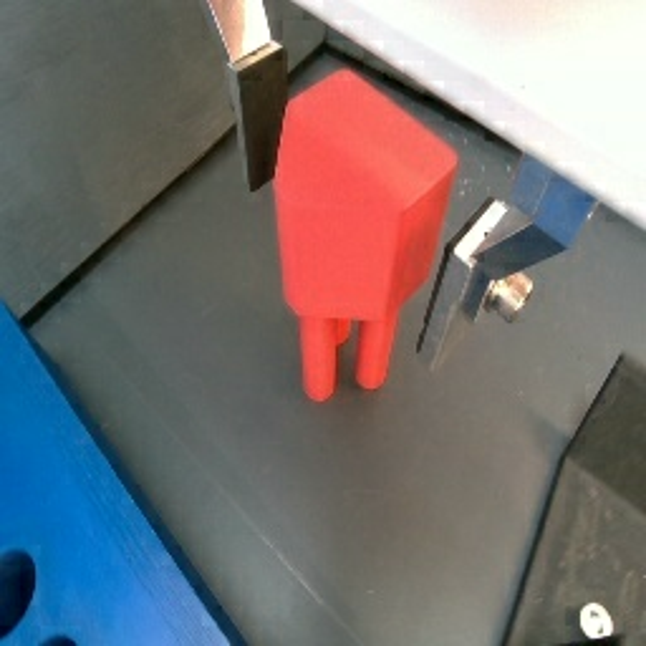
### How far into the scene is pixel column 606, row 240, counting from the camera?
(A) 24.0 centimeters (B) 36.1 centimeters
(A)

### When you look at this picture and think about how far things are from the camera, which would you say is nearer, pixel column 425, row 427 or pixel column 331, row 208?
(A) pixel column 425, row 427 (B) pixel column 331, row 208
(B)

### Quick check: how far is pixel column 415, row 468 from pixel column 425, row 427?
1.6 centimeters

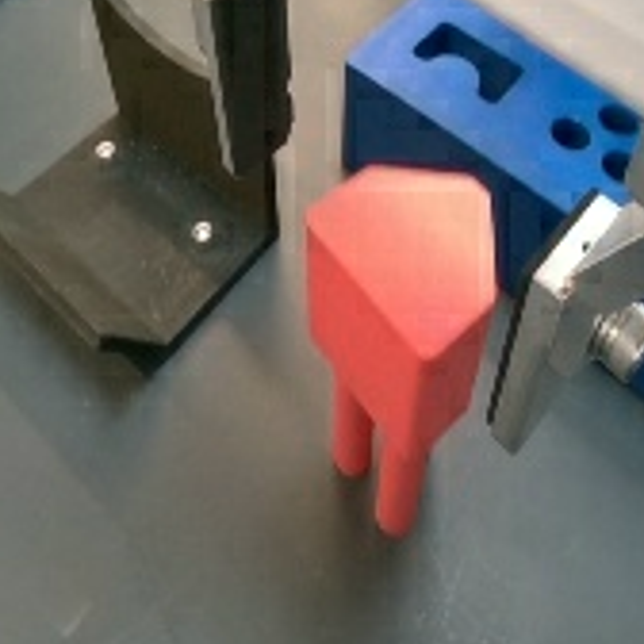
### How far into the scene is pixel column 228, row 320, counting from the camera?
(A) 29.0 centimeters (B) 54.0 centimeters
(A)

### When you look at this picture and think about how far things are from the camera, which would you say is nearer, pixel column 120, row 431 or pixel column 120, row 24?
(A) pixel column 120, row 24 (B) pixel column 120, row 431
(B)

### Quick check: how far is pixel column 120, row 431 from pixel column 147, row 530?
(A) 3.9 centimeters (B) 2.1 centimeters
(A)

